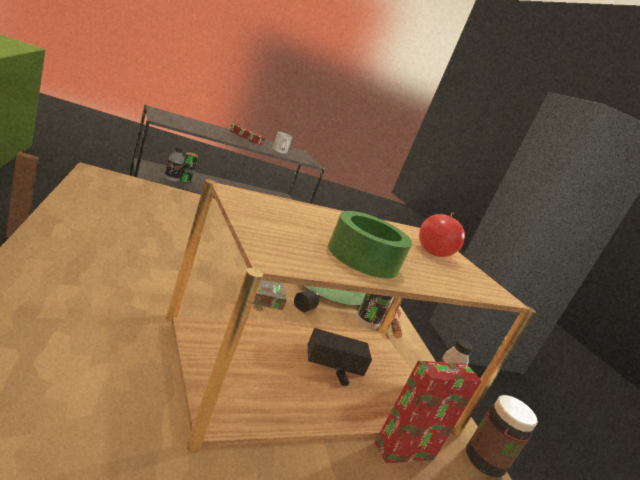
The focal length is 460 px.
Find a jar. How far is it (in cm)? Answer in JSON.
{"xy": [501, 436], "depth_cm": 70.9}
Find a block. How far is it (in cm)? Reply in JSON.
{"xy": [339, 352], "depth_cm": 82.0}
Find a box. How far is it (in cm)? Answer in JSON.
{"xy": [271, 295], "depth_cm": 95.3}
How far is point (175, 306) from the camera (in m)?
0.79
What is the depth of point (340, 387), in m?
0.79
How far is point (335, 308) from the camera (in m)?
1.06
